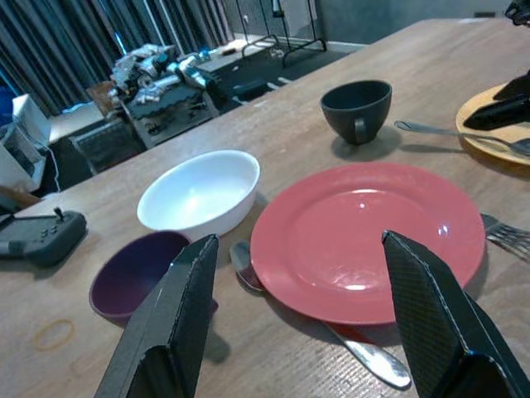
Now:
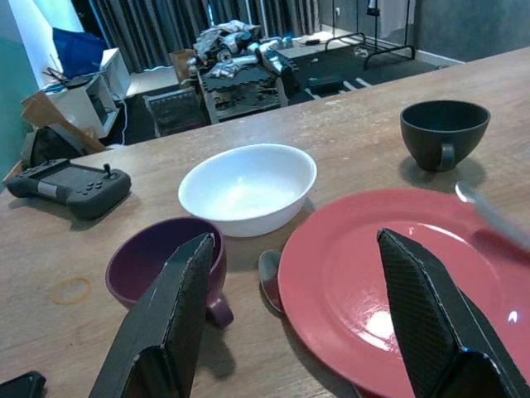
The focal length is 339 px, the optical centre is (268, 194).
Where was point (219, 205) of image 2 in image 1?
[178, 218]
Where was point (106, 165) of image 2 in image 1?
[56, 209]
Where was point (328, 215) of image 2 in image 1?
[279, 201]
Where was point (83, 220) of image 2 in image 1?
[45, 268]
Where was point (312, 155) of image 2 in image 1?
[253, 154]
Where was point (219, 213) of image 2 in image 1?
[181, 223]
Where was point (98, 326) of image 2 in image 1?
[91, 356]
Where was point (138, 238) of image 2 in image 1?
[112, 263]
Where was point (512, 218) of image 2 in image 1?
[426, 166]
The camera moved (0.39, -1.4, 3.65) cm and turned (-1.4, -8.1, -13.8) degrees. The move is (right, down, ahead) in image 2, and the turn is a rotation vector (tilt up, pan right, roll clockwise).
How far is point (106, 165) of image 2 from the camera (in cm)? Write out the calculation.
Match in image 1: (56, 209)
Lens distortion: small
Corrected for the turn = (56, 209) rotated by (1.4, 8.1, 13.8) degrees = (120, 158)
Disparity in x = 120 - 106 = 14 px
Pixels from centre = 120 - 268 = -148 px
Depth = (focal length * move right - pixels from centre * move ahead) / disparity = (339 * 0.39 - (-148) * 3.65) / 14 = (132.21 - (-540.2)) / 14 = 672.41 / 14 = 48.0 cm
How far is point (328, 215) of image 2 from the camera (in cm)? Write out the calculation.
Match in image 1: (279, 201)
Lens distortion: small
Corrected for the turn = (279, 201) rotated by (1.4, 8.1, 13.8) degrees = (326, 201)
Disparity in y = 201 - 215 = -14 px
Pixels from centre = 201 - 194 = 7 px
Depth = (focal length * move down - pixels from centre * move ahead) / disparity = (339 * (-1.4) - 7 * 3.65) / (-14) = (-474.6 - 25.55) / (-14) = -500.15 / (-14) = 35.7 cm
